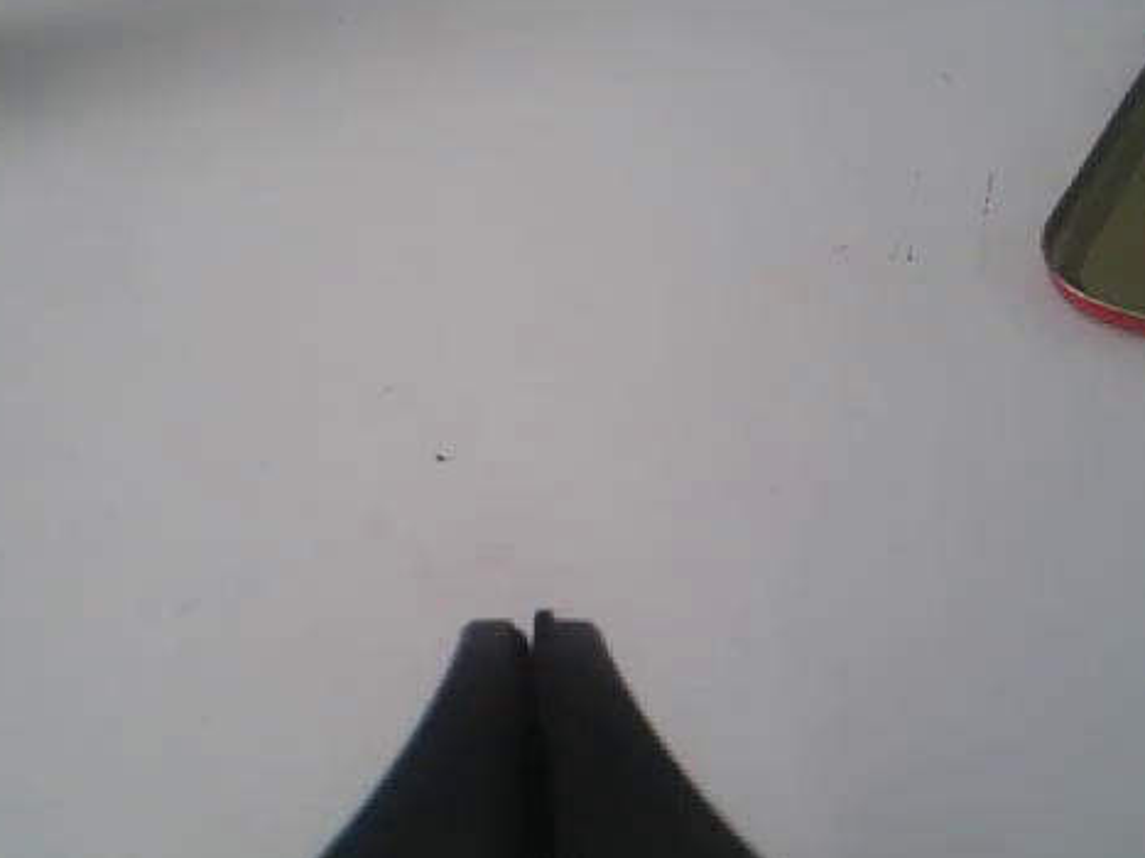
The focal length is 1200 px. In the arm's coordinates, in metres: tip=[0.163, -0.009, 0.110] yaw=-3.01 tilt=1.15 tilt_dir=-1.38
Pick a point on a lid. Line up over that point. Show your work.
Lid: at (1129, 221)
Where the gripper would land: below the picture
Gap right in the picture: about 0.152 m
Gap up in the picture: about 0.203 m
Picture right, in the arm's axes = (cos(yaw), sin(yaw)) = (cos(-3.01), sin(-3.01)) = (-0.991, -0.131)
Picture up, in the arm's axes = (-sin(yaw), cos(yaw)) = (0.131, -0.991)
Move = gap right * picture right + gap up * picture up = 0.152 * (-0.991, -0.131) + 0.203 * (0.131, -0.991) = (-0.124, -0.221) m
Goal = tip + move = (0.163, -0.009) + (-0.124, -0.221) = (0.039, -0.230) m
Distance to move = sqrt((-0.124)^2 + (-0.221)^2) = 0.253 m
Lined up before the move (within 0.02 m)? 0.253 >= 0.02, so no
